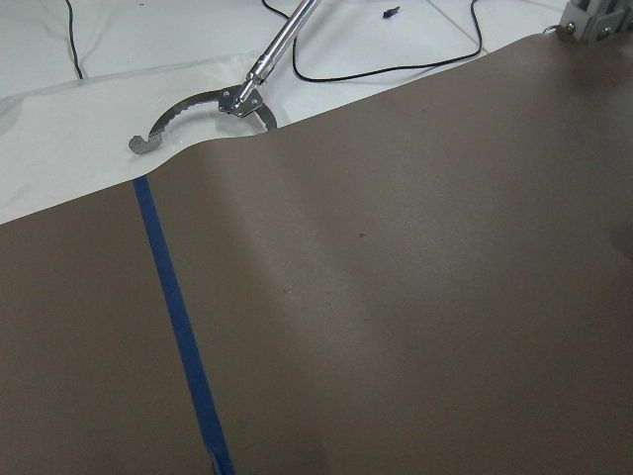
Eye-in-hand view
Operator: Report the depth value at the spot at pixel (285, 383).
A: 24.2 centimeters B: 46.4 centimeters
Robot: A
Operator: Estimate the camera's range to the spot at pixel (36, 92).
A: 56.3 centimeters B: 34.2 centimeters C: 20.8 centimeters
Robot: A
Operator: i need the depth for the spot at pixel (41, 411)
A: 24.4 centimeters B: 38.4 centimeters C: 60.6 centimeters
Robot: A
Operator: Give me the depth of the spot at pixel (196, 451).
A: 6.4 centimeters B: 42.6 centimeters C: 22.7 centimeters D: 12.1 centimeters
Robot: C
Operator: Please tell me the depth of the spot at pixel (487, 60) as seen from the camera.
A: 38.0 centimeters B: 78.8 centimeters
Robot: A
